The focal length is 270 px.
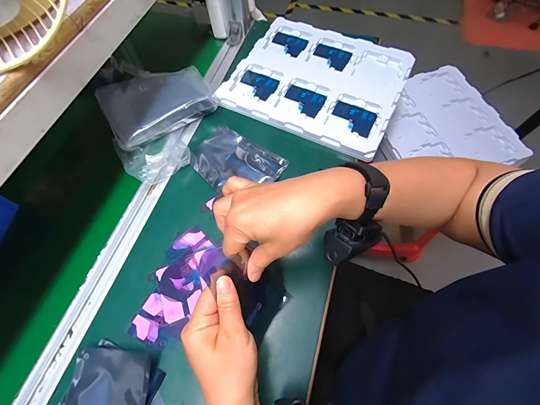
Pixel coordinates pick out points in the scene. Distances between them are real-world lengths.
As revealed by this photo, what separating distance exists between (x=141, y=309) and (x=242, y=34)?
0.588 meters

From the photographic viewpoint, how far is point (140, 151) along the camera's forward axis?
0.470m

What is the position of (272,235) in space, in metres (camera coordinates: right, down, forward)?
(0.002, 0.029, 0.233)

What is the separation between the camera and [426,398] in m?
0.200

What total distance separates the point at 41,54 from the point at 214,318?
0.997 ft

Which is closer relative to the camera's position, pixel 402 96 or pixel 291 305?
pixel 291 305

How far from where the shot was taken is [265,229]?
0.230 meters

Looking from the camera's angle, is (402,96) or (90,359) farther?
(402,96)

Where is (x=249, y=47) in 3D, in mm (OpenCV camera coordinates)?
(-44, -337, 581)

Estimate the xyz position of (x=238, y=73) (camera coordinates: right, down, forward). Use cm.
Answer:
(-6.4, -26.0, 53.9)

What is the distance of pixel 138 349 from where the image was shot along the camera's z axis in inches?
13.13

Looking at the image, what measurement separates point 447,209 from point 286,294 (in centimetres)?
22.2

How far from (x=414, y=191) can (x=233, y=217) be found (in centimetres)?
18.4

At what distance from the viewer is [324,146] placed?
47.0 centimetres

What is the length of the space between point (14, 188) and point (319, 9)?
2.083m

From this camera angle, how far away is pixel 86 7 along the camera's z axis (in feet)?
0.955

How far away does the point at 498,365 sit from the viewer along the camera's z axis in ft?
0.569

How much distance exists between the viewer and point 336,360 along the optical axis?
0.466 m

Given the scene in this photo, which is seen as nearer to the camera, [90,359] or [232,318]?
[232,318]

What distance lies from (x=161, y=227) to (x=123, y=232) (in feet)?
0.187

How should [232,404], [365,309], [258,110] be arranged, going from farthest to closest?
[258,110], [365,309], [232,404]

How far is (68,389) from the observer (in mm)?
319

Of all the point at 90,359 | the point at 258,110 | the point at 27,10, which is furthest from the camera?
the point at 258,110
